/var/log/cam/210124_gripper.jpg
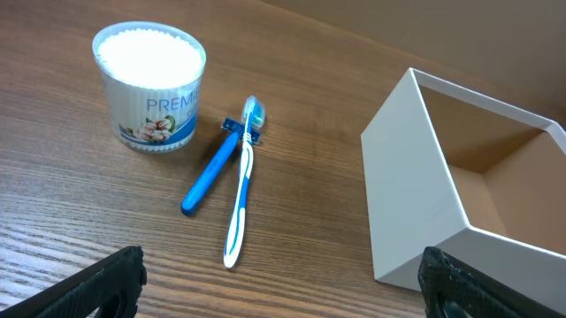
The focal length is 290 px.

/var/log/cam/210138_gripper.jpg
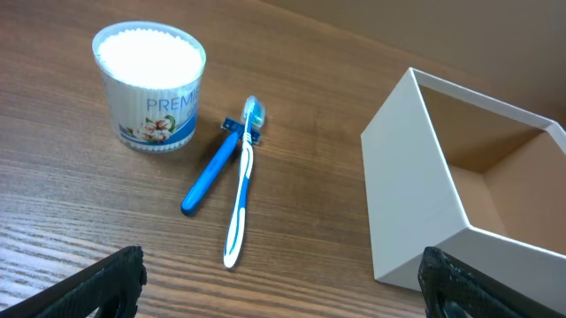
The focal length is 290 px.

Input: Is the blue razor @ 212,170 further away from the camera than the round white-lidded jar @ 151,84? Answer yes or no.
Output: yes
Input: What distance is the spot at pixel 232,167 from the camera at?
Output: around 10.8 in
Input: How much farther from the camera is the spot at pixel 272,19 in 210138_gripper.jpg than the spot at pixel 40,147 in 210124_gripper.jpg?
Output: 10.9 in
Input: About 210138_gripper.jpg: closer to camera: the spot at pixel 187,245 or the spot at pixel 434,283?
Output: the spot at pixel 434,283
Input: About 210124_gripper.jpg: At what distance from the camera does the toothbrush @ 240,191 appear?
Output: around 9.7 in
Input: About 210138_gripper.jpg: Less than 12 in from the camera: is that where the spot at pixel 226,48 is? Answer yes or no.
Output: no
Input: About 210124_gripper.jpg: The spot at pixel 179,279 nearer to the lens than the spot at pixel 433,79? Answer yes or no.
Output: yes
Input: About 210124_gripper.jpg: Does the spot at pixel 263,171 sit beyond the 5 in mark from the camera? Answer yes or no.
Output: yes
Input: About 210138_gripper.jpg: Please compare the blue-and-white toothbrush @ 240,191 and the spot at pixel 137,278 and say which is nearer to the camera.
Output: the spot at pixel 137,278
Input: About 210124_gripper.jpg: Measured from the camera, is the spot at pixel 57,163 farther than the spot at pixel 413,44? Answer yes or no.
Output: no
